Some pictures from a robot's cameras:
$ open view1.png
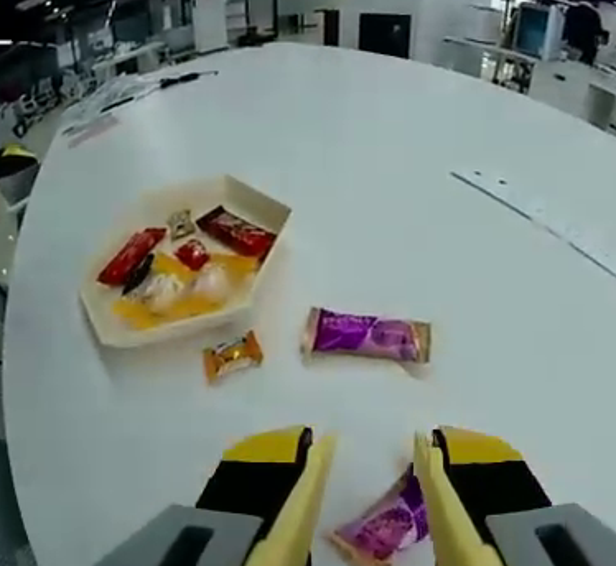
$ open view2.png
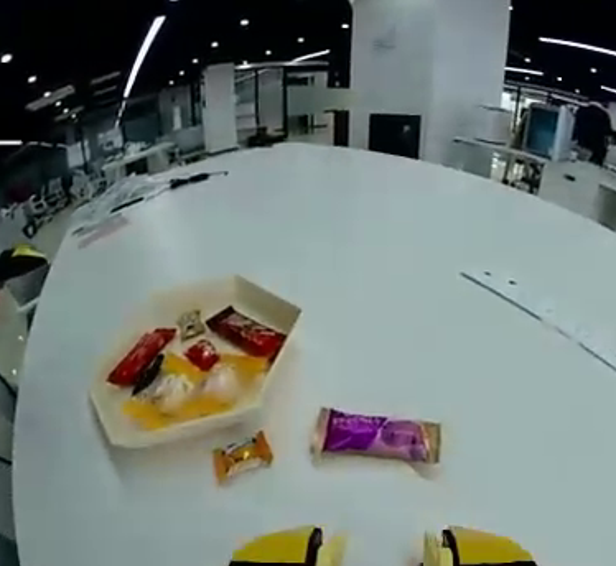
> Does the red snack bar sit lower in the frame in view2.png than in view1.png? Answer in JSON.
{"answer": "yes"}
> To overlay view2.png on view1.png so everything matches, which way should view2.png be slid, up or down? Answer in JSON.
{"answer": "up"}
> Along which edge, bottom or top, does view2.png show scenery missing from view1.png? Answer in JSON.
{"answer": "top"}
